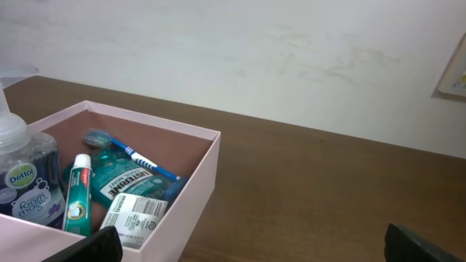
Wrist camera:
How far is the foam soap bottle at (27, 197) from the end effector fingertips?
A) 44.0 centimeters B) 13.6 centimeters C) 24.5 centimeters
C
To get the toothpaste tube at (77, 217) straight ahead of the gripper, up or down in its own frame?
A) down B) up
A
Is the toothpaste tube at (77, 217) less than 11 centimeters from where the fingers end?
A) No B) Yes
A
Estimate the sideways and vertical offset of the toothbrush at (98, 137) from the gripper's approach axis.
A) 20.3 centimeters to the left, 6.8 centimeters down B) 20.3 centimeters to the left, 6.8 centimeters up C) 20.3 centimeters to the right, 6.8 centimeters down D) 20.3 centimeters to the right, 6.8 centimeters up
A
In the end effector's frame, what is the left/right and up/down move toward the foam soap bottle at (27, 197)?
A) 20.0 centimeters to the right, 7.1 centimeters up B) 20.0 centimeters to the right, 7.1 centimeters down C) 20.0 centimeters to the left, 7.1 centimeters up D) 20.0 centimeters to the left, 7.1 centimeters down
D
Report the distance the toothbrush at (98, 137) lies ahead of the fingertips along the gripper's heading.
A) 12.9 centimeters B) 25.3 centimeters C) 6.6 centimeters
B
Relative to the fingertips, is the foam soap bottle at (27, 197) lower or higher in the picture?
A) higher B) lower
A
